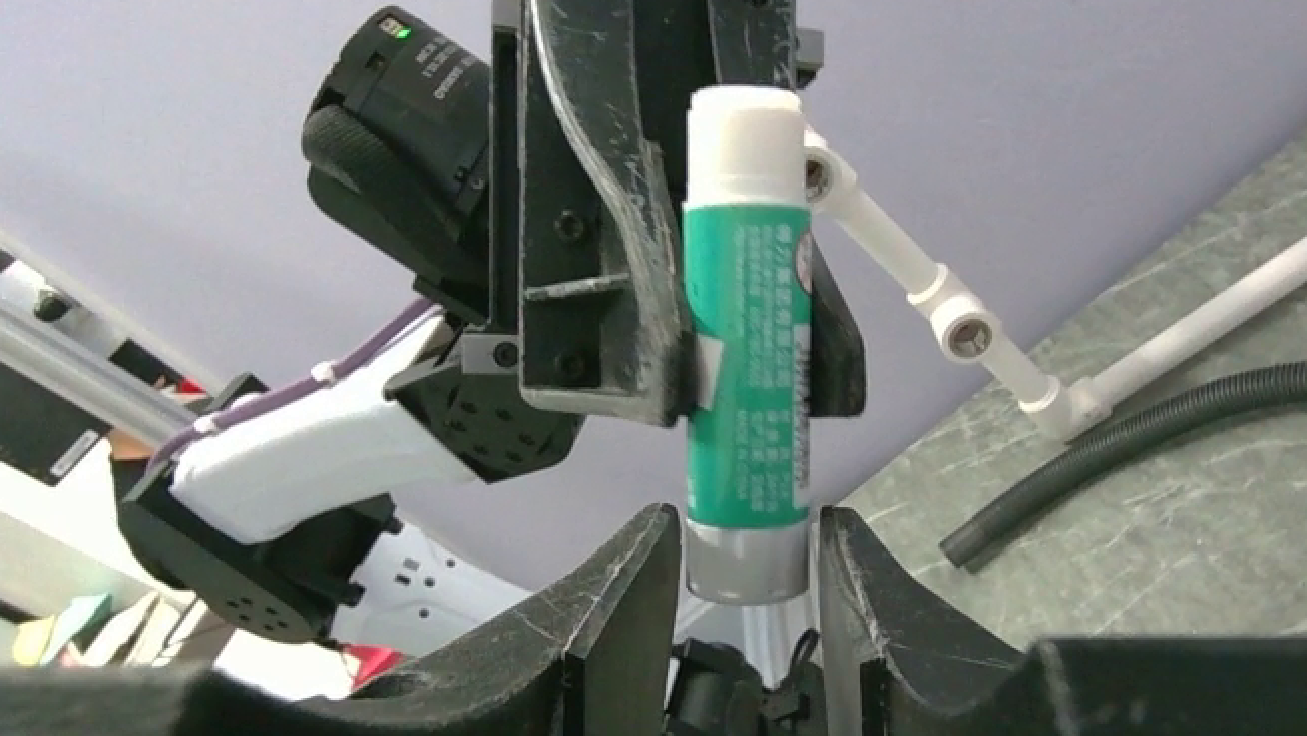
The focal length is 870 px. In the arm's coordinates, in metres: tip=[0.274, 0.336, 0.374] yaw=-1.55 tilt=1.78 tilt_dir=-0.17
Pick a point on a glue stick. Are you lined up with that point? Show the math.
Glue stick: at (744, 372)
Spot straight below the gripper: below the picture
Gap right in the picture: about 0.022 m
Gap up in the picture: about -0.004 m
Picture right, in the arm's axes = (cos(yaw), sin(yaw)) = (cos(-1.55), sin(-1.55)) = (0.021, -1.000)
Picture up, in the arm's axes = (-sin(yaw), cos(yaw)) = (1.000, 0.021)
Move = gap right * picture right + gap up * picture up = 0.022 * (0.021, -1.000) + (-0.004) * (1.000, 0.021) = (-0.004, -0.022) m
Target = tip + move = (0.274, 0.336) + (-0.004, -0.022) = (0.270, 0.314) m
Length of the move = sqrt((-0.004)^2 + (-0.022)^2) = 0.022 m
Lined up (within 0.02 m)? 0.022 >= 0.02, so no
